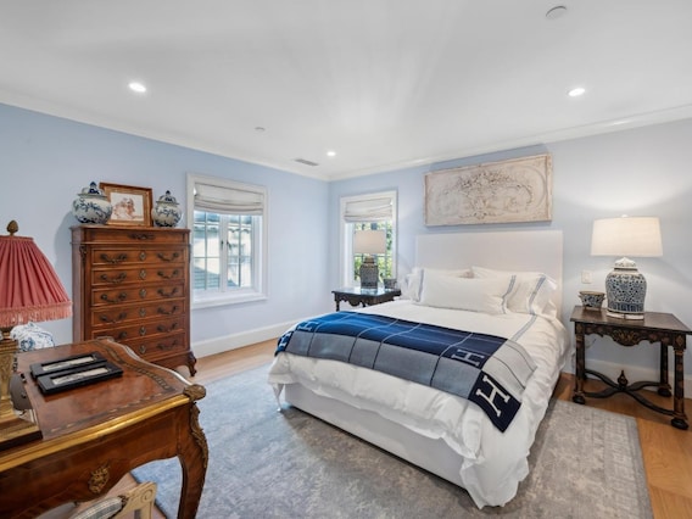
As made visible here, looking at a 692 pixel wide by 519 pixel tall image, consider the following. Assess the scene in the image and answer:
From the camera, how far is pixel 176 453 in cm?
120

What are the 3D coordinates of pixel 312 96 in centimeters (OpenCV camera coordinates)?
(-25, -126, 256)

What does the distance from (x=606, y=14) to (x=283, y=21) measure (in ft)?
5.42

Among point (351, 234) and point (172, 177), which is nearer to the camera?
point (172, 177)

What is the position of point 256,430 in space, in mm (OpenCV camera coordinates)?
(-606, 1170, 2278)

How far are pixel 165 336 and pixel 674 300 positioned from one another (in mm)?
4483

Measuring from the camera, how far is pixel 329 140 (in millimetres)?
3560

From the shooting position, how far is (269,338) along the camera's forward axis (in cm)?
455

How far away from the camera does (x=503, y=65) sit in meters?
2.07

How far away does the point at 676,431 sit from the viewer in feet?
6.97

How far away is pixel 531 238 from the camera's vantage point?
3267 millimetres

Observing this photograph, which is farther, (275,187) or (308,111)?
(275,187)

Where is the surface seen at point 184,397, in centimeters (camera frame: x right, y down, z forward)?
(-56, 48, 118)

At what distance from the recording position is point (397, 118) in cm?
293

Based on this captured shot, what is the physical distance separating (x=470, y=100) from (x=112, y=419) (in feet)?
9.44

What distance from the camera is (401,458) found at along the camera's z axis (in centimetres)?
192

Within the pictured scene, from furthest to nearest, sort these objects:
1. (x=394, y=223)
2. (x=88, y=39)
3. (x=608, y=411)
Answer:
(x=394, y=223) → (x=608, y=411) → (x=88, y=39)

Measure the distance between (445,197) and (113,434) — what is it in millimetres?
3656

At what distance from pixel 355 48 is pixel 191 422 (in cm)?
207

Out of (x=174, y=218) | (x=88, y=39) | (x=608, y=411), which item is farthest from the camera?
(x=174, y=218)

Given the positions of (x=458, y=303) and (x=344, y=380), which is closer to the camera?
(x=344, y=380)

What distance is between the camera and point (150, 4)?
5.45 feet

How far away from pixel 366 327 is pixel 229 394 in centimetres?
142
